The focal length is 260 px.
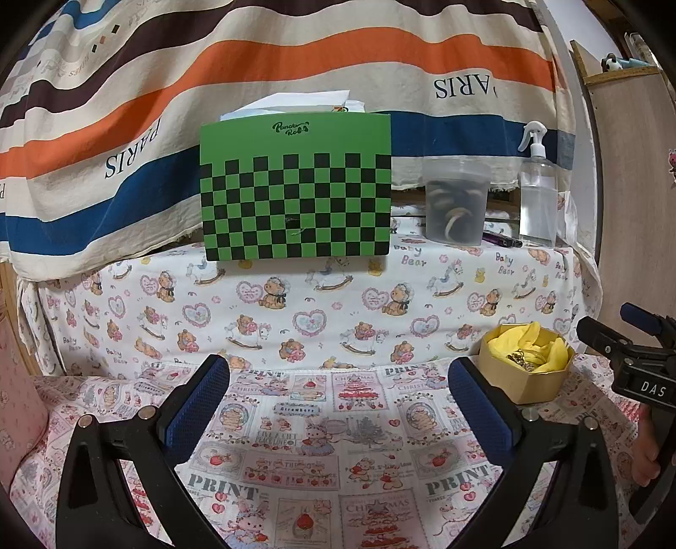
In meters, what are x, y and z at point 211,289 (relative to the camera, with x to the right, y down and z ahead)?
(-0.136, 0.008, 0.260)

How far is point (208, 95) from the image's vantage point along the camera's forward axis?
223 mm

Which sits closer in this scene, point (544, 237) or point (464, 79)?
point (464, 79)

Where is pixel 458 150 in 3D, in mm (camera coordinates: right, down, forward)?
(185, -199, 326)

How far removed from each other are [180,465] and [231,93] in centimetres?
40.2

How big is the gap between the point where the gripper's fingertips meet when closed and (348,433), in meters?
0.123

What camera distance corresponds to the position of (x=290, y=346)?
29.0 centimetres

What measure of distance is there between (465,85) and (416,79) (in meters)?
0.078

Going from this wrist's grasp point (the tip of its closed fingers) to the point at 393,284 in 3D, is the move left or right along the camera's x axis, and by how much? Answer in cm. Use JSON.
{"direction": "right", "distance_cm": 6.2}

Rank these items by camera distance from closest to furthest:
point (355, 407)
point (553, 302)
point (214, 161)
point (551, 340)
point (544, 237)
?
point (214, 161), point (355, 407), point (551, 340), point (553, 302), point (544, 237)

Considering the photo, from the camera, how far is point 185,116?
21.6 cm

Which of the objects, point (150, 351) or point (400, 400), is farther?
point (150, 351)

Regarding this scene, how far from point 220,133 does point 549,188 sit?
46.4 centimetres

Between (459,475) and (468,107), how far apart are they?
0.443 m

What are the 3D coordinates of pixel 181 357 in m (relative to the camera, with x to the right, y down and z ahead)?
(-0.201, 0.099, 0.285)

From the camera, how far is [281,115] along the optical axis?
0.614 ft

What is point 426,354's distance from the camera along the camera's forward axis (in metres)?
0.307

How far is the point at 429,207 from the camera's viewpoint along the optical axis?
0.306 metres

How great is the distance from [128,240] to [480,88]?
1.703 feet

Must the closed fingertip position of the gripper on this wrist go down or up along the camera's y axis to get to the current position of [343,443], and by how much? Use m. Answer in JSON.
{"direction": "down", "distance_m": 0.103}

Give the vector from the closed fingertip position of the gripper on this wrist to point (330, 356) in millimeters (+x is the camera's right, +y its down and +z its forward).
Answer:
(-7, 53, 167)

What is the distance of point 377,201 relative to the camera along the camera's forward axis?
0.221 meters

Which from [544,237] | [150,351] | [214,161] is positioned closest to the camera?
[214,161]

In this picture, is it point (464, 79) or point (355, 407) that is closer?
point (355, 407)

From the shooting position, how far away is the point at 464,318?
0.293m

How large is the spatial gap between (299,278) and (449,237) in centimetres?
18.5

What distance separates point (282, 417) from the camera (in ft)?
0.714
